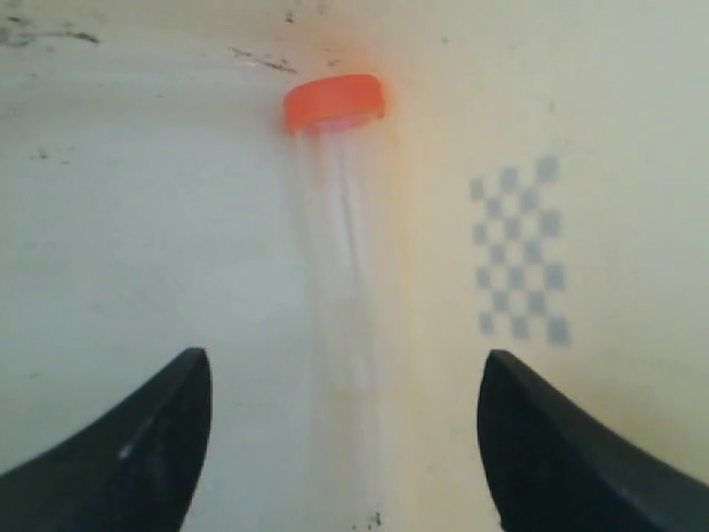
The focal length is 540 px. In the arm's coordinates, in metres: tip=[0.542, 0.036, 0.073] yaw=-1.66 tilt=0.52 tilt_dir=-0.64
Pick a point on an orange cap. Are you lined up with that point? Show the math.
Orange cap: at (356, 94)
Going straight down, the gripper lands at: (290, 350)
Offset right in the image ≈ 0.016 m
Offset up in the image ≈ 0.089 m
Image right, in the arm's axes = (cos(yaw), sin(yaw)) = (cos(-1.66), sin(-1.66)) = (-0.089, -0.996)
Image up, in the arm's axes = (-sin(yaw), cos(yaw)) = (0.996, -0.089)
Move = offset right × image right + offset up × image up = 0.016 × (-0.089, -0.996) + 0.089 × (0.996, -0.089) = (0.087, -0.024) m
Goal = tip + move = (0.542, 0.036) + (0.087, -0.024) = (0.629, 0.012) m
Length of the move = √(0.087² + (-0.024)²) = 0.090 m
Lined up (within 0.02 m)? 0.090 ≥ 0.02, so no
